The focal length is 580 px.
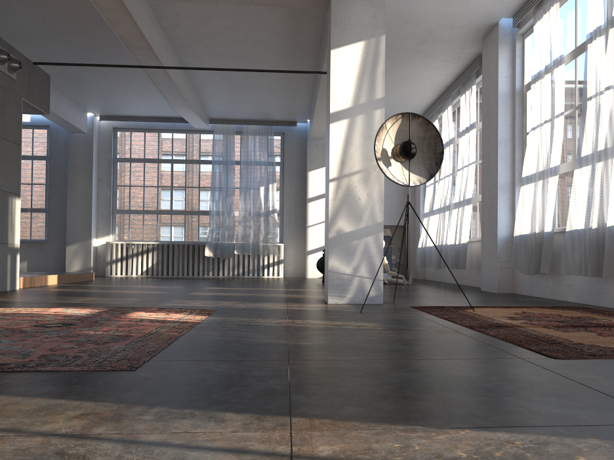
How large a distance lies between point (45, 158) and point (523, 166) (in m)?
11.8

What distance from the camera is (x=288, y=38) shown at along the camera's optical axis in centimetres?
933

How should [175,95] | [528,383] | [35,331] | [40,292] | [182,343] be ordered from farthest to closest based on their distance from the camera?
[175,95] > [40,292] > [35,331] > [182,343] > [528,383]

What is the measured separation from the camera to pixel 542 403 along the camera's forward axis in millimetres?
1835

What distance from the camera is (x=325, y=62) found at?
8928 mm

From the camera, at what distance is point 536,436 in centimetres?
148

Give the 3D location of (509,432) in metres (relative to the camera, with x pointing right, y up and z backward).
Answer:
(0.54, -0.55, -1.52)

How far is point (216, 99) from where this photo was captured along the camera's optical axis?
13033mm

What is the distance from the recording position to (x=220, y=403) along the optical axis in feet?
6.06

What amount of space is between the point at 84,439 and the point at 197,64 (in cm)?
996

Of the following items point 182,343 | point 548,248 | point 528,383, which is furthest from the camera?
point 548,248

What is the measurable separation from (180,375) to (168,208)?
1302 centimetres

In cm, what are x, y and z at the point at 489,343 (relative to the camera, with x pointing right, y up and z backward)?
(103, -64, -321)

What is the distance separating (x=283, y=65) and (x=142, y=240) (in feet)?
21.2

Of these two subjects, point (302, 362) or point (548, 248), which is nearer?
point (302, 362)

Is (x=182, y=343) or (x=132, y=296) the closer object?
(x=182, y=343)

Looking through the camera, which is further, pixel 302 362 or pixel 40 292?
pixel 40 292

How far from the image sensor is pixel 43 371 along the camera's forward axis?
240 centimetres

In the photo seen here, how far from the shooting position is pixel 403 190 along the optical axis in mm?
15191

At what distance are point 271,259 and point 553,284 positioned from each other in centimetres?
860

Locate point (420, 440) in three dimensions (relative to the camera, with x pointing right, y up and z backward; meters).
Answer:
(0.29, -0.54, -1.46)

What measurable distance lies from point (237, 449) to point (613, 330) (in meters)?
3.23

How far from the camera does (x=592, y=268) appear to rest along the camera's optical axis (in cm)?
563
